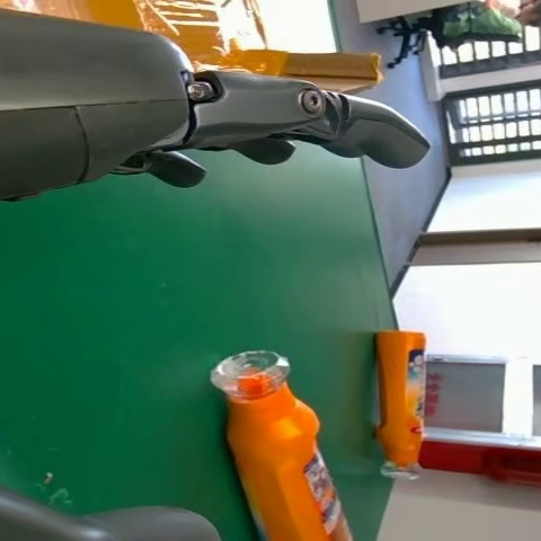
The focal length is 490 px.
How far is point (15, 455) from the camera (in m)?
0.26
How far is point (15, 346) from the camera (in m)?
0.27
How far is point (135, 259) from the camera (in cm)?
34.5
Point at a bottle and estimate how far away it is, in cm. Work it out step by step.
Pixel: (399, 344)
Edges: (400, 331), (400, 477)
Span in the image = 477 − 331 = 146 px
Physical span ≈ 20.4 cm
Depth = focal length × physical span / span in the image = 490 × 20.4 / 146 = 68.5 cm
